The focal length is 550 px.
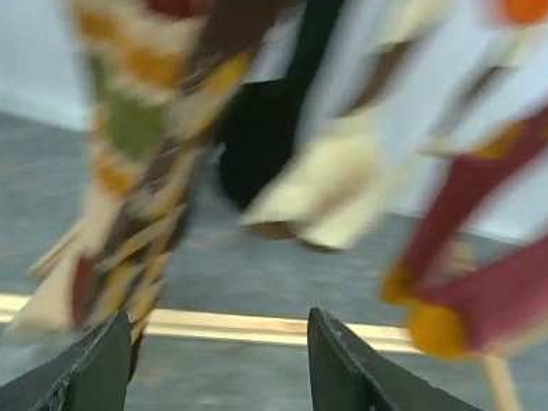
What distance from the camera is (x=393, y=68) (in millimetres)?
377

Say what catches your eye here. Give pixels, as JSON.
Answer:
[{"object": "brown argyle sock", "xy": [134, 158]}]

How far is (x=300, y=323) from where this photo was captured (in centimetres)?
51.1

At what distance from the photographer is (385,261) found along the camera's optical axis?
652mm

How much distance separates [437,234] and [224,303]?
218 mm

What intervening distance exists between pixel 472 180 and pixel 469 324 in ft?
0.400

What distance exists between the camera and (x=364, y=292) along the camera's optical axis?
0.613 metres

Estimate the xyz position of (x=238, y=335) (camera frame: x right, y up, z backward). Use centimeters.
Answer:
(-3.3, -12.2, -50.9)

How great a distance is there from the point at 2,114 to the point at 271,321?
0.367 metres

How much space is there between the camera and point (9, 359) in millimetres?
435

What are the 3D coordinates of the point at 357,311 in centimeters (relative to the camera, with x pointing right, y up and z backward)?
(8.8, -11.5, -59.4)

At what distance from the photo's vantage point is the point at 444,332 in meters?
0.462

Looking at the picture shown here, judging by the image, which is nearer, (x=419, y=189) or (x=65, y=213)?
(x=65, y=213)

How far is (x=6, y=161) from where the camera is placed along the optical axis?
21.69 inches

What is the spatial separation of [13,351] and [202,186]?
0.270 m

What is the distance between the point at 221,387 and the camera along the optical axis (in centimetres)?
48.8

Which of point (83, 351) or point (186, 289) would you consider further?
point (186, 289)

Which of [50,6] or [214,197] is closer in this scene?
[50,6]
